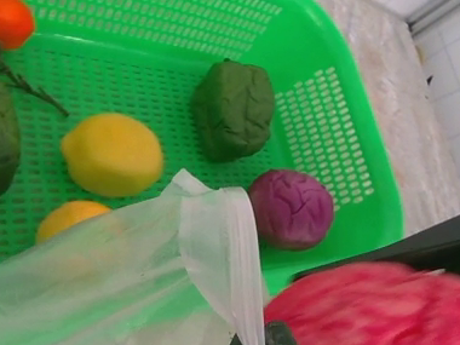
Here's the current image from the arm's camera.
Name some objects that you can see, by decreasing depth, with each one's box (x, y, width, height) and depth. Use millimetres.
dark green vegetable: [191, 61, 84, 101]; 388 mm
purple cabbage: [248, 169, 86, 82]; 372 mm
yellow lemon: [61, 113, 102, 84]; 307 mm
orange fruit: [35, 201, 76, 42]; 274 mm

